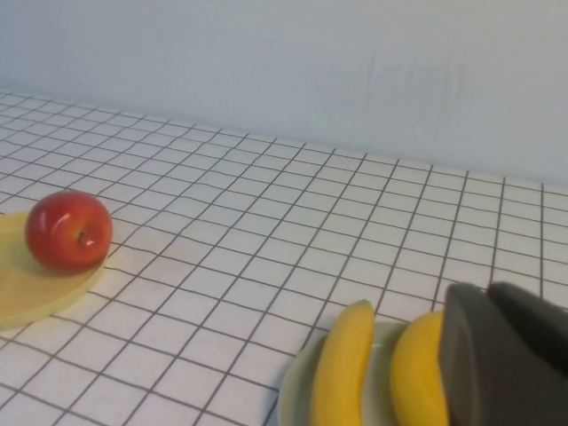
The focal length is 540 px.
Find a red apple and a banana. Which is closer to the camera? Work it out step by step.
Red apple: pixel (69, 224), depth ≈ 51.7 cm
Banana: pixel (343, 358), depth ≈ 41.6 cm
Comparison: 41.6 < 51.7
Answer: banana
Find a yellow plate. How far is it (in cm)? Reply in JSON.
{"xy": [34, 292], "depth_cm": 54.8}
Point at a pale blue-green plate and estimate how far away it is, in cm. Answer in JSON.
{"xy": [295, 397], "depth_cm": 42.8}
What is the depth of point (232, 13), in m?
0.796
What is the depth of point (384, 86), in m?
0.770
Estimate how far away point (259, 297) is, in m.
0.544
